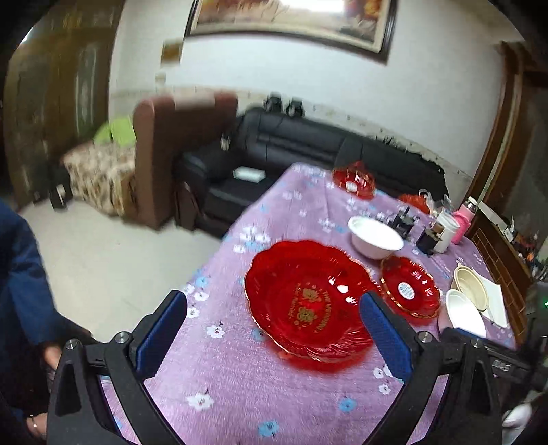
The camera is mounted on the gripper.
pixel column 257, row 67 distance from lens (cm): 143.6
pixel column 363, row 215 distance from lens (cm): 56.9
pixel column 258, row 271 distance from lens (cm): 28.8
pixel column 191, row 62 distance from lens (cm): 148.9
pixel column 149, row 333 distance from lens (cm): 6.8
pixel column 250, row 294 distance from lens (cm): 25.6
